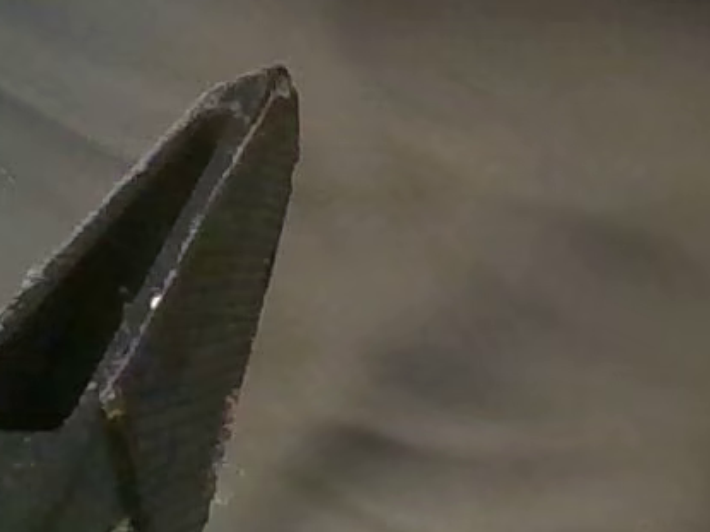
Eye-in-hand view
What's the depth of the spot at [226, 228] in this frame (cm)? About 11 centimetres.
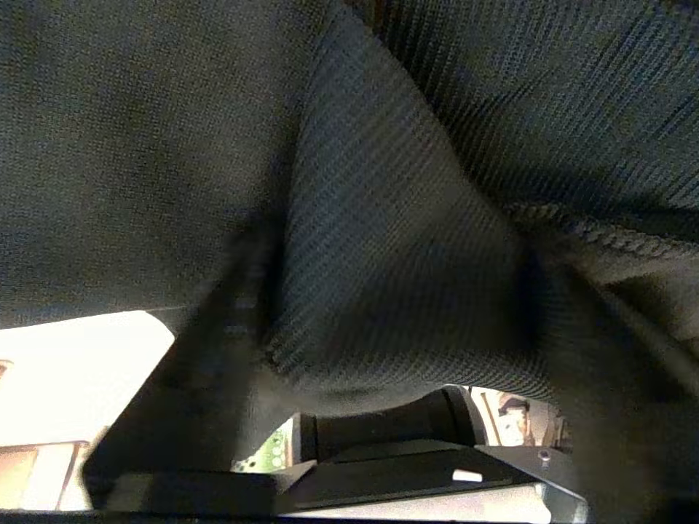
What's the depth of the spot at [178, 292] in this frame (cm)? About 13 centimetres.
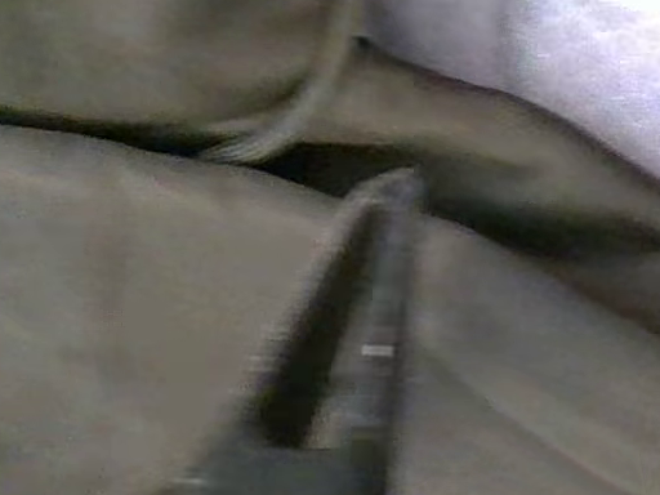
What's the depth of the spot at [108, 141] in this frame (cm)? About 23 centimetres.
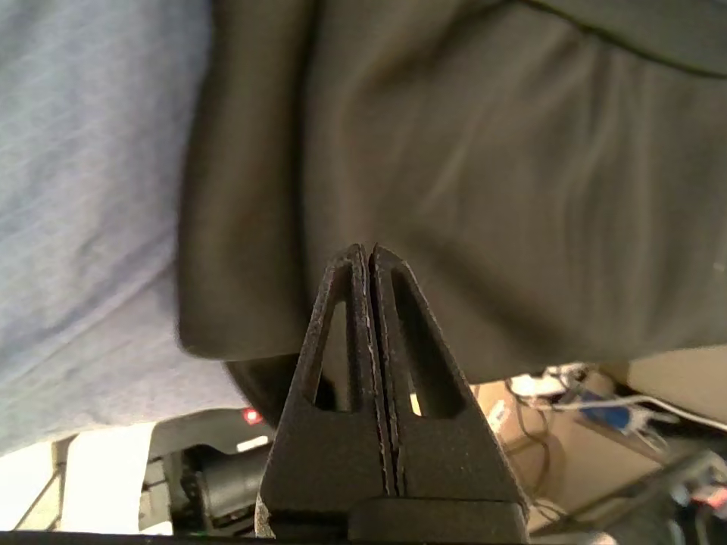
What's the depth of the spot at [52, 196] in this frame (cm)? About 17 centimetres.
